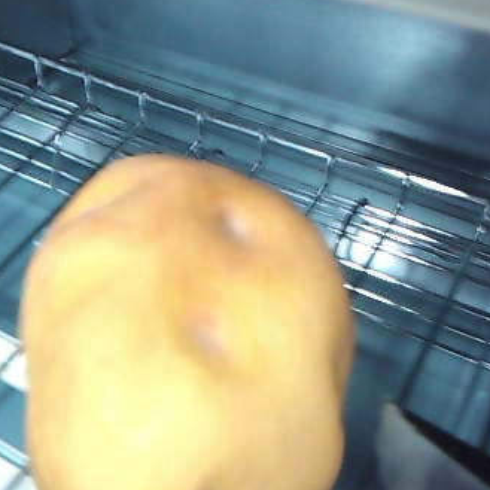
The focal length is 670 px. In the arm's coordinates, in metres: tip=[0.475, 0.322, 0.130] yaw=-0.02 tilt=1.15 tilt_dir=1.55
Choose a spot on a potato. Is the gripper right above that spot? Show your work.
Potato: at (189, 368)
Spot straight below the gripper: (173, 417)
Error right in the picture ≈ 0.002 m
Error up in the picture ≈ -0.008 m, ignoring height (the point only appears above the landing spot because of the viewpoint)
Picture right, in the arm's axes = (cos(yaw), sin(yaw)) = (cos(-0.02), sin(-0.02)) = (1.000, -0.020)
Picture up, in the arm's axes = (-sin(yaw), cos(yaw)) = (0.020, 1.000)
Move = error right × picture right + error up × picture up = 0.002 × (1.000, -0.020) + (-0.008) × (0.020, 1.000) = (0.002, -0.008) m
New position = tip + move = (0.475, 0.322) + (0.002, -0.008) = (0.477, 0.314) m
Distance to move = √(0.002² + (-0.008)²) = 0.008 m
Lined up (within 0.02 m)? 0.008 < 0.02, so yes
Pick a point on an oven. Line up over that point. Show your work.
Oven: at (310, 37)
Spot straight below the gripper: (173, 417)
Error right in the picture ≈ 0.060 m
Error up in the picture ≈ 0.218 m
Picture right, in the arm's axes = (cos(yaw), sin(yaw)) = (cos(-0.02), sin(-0.02)) = (1.000, -0.020)
Picture up, in the arm's axes = (-sin(yaw), cos(yaw)) = (0.020, 1.000)
Move = error right × picture right + error up × picture up = 0.060 × (1.000, -0.020) + 0.218 × (0.020, 1.000) = (0.064, 0.217) m
New position = tip + move = (0.475, 0.322) + (0.064, 0.217) = (0.539, 0.539) m
Distance to move = √(0.064² + 0.217²) = 0.226 m
Lined up before moving (within 0.02 m)? 0.226 ≥ 0.02, so no
